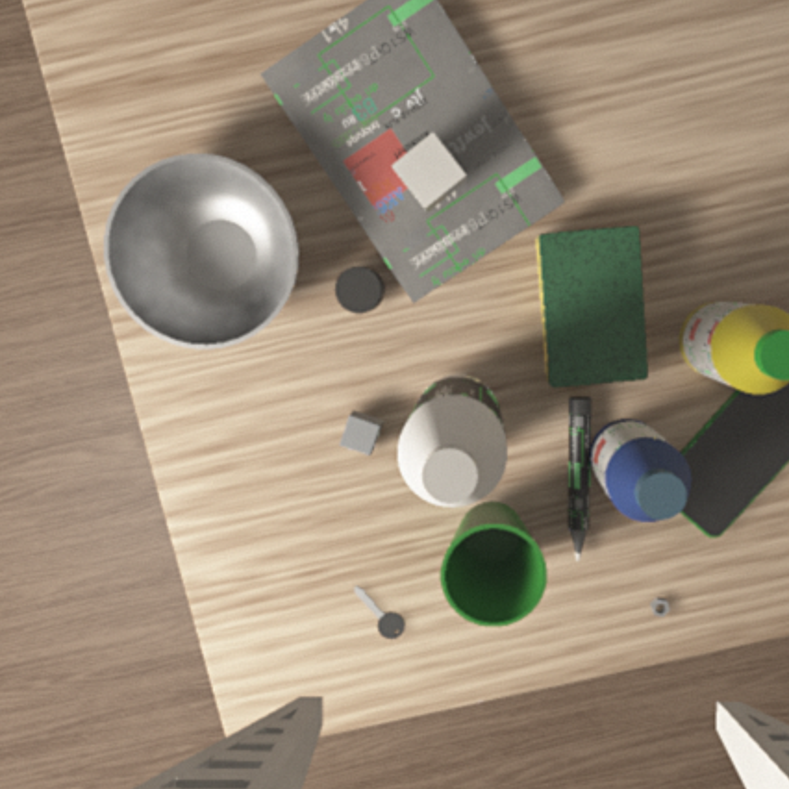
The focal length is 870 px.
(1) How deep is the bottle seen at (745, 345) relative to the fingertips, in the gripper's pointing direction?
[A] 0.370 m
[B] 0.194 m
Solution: A
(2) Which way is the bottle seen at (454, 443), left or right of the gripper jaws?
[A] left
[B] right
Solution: A
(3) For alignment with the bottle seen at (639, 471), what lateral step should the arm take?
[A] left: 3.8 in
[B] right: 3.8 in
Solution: B
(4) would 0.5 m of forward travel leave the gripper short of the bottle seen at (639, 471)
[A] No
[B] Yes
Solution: A
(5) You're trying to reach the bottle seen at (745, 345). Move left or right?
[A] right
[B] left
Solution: A
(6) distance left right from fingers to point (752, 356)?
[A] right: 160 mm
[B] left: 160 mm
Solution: A
